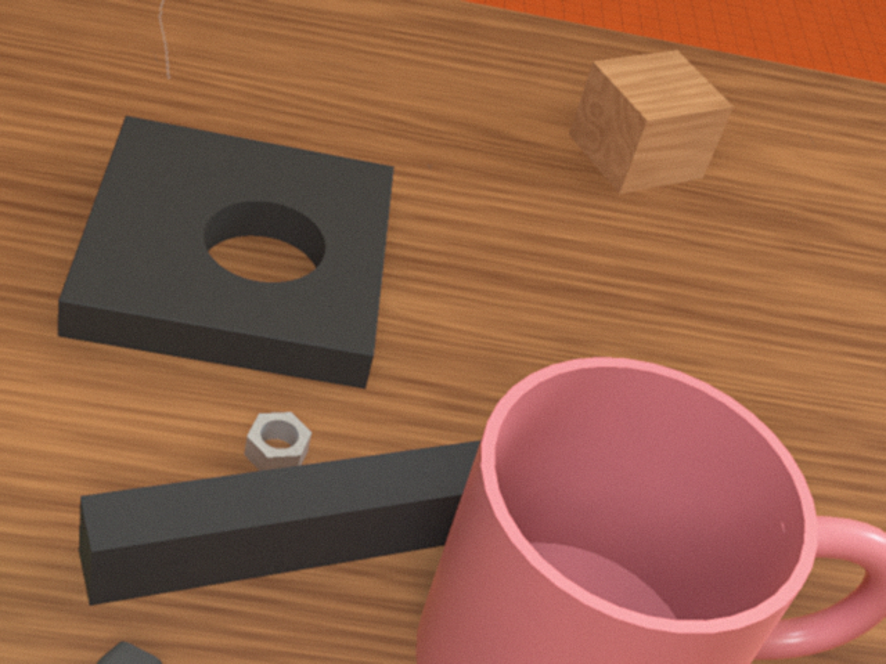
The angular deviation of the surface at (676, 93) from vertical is 90°.
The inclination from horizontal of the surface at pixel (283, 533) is 90°.
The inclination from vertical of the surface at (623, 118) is 0°.
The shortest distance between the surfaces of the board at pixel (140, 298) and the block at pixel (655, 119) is 0.09 m.
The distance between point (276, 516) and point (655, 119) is 0.23 m.
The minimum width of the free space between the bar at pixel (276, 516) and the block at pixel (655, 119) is 0.15 m.
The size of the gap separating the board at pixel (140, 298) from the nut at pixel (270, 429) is 0.02 m.
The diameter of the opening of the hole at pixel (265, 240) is 0.04 m.
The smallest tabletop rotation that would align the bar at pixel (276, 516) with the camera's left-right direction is 20°.
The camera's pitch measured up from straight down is 47°.
